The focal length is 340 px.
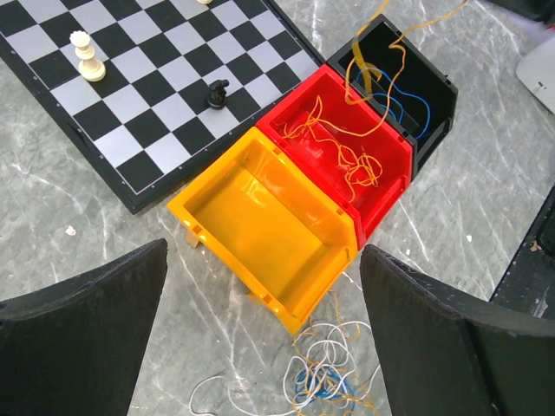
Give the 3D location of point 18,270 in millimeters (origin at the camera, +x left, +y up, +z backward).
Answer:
(248, -58, -323)

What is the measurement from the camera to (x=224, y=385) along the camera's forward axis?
0.349m

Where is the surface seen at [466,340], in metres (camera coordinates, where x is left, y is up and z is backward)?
(-0.037, -0.025, -0.066)

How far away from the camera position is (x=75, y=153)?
36.2 cm

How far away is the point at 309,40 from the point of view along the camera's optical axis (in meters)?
0.484

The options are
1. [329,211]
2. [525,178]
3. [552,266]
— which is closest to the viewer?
[329,211]

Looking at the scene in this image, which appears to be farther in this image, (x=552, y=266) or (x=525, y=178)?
(x=525, y=178)

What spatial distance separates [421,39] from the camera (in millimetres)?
547

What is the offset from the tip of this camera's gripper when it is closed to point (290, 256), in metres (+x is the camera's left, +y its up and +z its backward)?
(-0.023, -0.036, -0.250)

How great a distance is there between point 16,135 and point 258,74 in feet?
0.906

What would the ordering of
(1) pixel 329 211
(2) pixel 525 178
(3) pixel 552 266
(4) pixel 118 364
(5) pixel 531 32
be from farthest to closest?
(5) pixel 531 32 → (2) pixel 525 178 → (3) pixel 552 266 → (1) pixel 329 211 → (4) pixel 118 364

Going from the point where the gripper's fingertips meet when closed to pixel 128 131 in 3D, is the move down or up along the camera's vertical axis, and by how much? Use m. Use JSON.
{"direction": "up", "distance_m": 0.102}

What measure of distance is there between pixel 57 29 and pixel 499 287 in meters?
0.641

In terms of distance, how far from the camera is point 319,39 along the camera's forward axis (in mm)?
489

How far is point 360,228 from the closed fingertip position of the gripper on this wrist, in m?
0.233

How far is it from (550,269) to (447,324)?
0.571 metres

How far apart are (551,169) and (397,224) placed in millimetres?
327

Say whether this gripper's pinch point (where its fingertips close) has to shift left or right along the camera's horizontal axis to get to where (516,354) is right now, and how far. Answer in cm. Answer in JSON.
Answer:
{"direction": "right", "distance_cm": 4.3}

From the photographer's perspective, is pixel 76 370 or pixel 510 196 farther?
pixel 510 196

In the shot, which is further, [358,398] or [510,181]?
[510,181]

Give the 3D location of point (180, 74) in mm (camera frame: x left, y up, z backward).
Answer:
(112, 159, -394)

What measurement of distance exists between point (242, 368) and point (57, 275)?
20.9cm

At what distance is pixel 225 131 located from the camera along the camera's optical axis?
393mm

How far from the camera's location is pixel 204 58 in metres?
0.407

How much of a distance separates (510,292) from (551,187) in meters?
0.209

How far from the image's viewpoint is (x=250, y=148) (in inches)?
13.82

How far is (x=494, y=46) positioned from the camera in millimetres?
593
